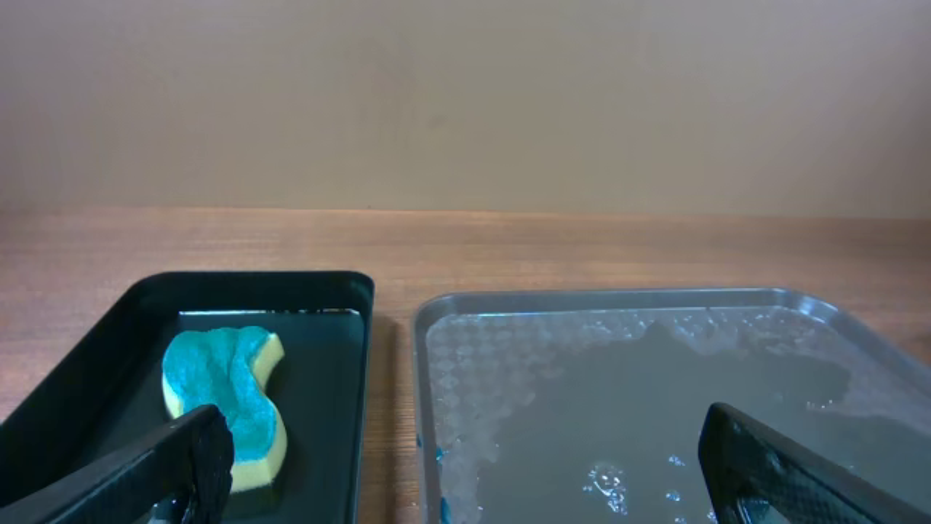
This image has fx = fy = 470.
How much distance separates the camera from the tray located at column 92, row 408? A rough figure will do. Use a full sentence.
From the lens, the tray located at column 92, row 408 is about 30 cm away.
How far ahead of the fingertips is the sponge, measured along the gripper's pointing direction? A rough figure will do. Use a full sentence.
The fingertips would draw level with the sponge after a forward move of 17 cm.
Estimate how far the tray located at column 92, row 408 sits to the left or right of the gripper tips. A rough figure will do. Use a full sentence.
The lateral move that lines the hand up with the tray located at column 92, row 408 is 24 cm left.
